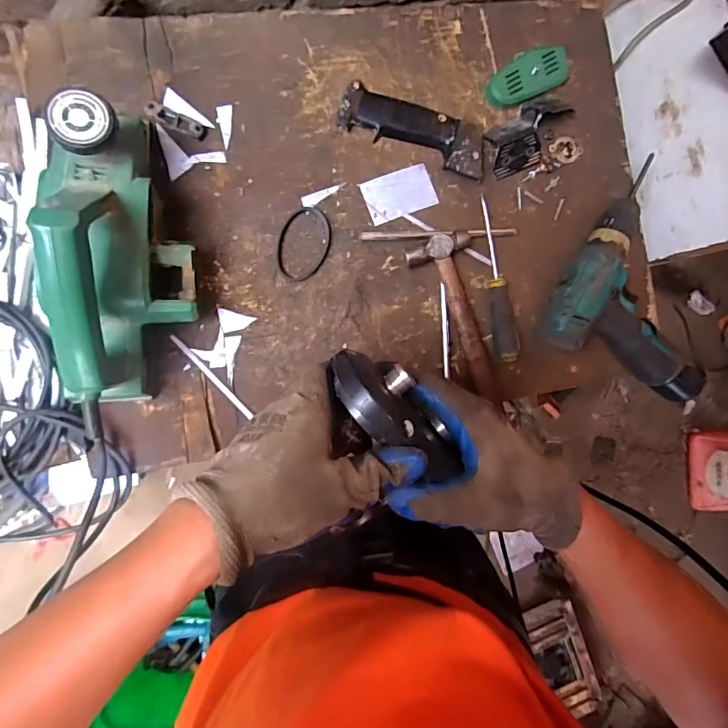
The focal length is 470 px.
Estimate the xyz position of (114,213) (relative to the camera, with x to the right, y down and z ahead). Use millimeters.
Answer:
(-217, -133, 399)

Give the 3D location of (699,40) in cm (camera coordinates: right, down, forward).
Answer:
(38.3, -37.0, 50.7)

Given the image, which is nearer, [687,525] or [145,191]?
[145,191]

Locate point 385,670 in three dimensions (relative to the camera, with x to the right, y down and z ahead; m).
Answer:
(0.014, 0.196, 0.316)

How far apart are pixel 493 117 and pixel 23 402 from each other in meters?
0.604

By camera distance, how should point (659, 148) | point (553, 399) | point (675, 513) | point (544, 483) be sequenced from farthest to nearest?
point (675, 513)
point (553, 399)
point (659, 148)
point (544, 483)

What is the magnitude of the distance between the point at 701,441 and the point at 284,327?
4.834 feet

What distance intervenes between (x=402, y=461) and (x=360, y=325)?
10.17 inches

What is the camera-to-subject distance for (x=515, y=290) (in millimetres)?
553

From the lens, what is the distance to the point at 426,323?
1.749 ft

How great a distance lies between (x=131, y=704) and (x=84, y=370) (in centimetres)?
109.6

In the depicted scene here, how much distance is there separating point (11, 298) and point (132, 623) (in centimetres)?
37.8

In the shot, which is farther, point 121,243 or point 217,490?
point 121,243

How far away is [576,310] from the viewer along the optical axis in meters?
0.509

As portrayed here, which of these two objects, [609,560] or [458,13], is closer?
[609,560]

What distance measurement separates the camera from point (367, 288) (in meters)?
0.525

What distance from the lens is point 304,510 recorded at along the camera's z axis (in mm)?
264

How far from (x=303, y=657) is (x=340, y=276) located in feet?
1.158

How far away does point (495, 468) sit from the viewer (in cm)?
31.1

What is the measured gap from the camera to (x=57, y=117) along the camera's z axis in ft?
1.208

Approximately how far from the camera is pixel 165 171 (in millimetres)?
486

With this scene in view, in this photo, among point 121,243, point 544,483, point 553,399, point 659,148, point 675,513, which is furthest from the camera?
point 675,513

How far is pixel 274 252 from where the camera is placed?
506 millimetres
